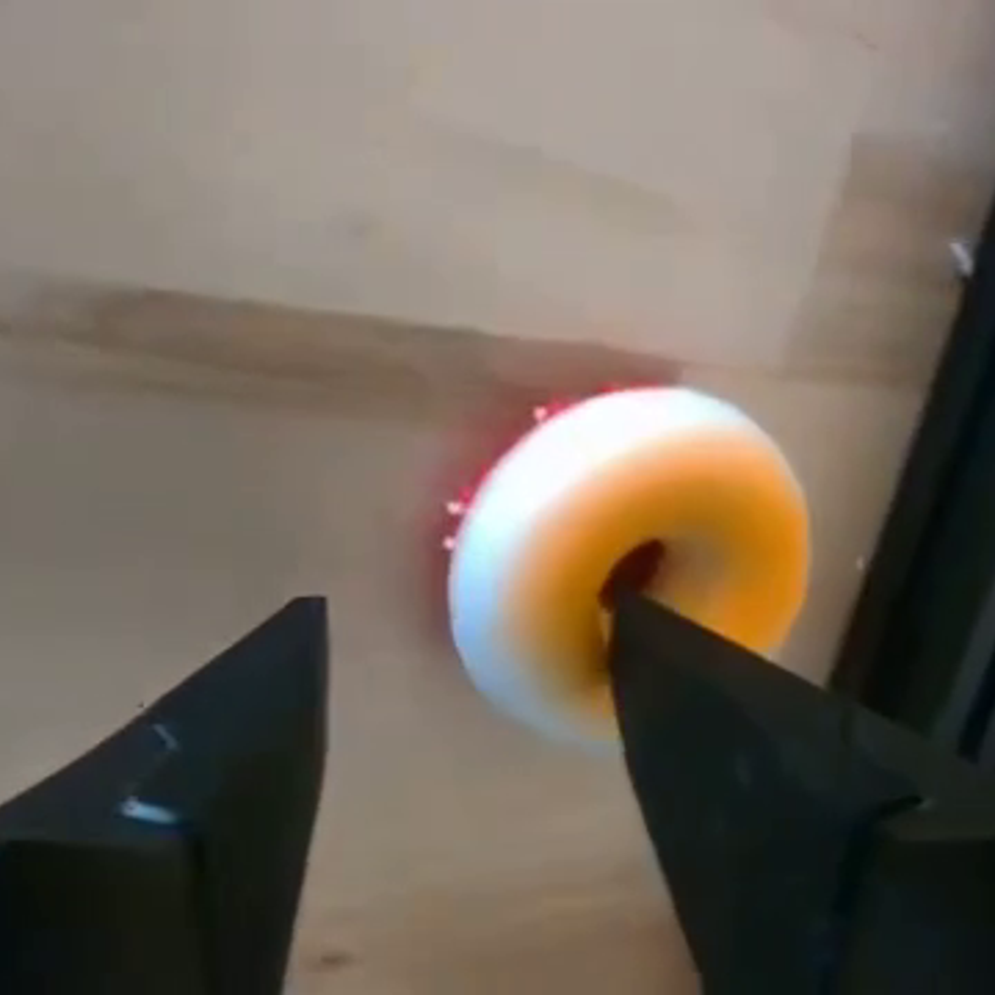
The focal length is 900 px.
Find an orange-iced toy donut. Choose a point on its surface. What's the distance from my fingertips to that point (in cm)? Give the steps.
Where the fingertips would meet: at (493, 647), depth ≈ 10.9 cm
Orange-iced toy donut: at (645, 485), depth ≈ 11.0 cm
Forward = object depth - fingertip depth = 11.0 - 10.9 = 0.1 cm
Right of the fingertips ≈ 1.9 cm
Down from the fingertips ≈ -2.0 cm
Straight-line distance = √(forward² + right² + down²) = √(0.1² + 1.9² + (-2.0)²) = 2.8 cm
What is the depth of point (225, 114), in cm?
9.7
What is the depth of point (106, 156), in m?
0.095
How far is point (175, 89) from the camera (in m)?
0.095
